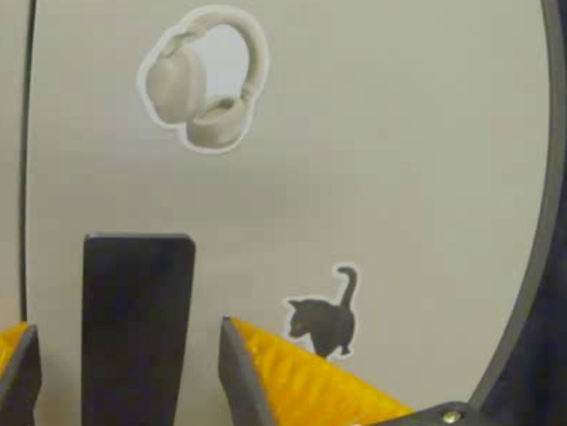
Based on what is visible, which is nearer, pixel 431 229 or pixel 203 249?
pixel 203 249

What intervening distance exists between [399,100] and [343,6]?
43 mm

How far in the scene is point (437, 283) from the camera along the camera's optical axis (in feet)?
0.620

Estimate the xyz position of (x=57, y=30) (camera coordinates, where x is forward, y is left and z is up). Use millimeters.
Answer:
(108, 63, 59)

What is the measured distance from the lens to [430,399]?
8.30 inches

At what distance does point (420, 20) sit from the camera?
16.0 cm

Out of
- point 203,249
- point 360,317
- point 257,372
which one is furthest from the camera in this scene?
point 360,317

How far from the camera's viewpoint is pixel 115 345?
0.135m

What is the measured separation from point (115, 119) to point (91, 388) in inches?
4.07

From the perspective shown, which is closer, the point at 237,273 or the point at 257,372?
the point at 257,372

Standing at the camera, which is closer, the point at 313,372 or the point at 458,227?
the point at 313,372

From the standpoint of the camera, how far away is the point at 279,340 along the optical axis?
0.136 meters

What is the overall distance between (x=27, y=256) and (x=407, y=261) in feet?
0.456

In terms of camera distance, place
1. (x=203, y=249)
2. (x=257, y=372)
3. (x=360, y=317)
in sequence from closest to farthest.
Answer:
1. (x=257, y=372)
2. (x=203, y=249)
3. (x=360, y=317)

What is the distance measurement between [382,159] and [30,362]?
0.139 meters

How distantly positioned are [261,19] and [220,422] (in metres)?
0.168

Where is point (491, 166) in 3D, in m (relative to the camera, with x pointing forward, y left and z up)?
(0.189, -0.095, 0.018)

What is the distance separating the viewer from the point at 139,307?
0.443 feet

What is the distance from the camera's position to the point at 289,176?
14.9 cm

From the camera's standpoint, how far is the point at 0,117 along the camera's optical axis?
0.107m

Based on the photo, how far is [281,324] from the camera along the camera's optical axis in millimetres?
161

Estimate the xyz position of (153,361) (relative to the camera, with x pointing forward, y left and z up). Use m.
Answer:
(0.142, 0.039, -0.058)

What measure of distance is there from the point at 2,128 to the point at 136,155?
0.041m
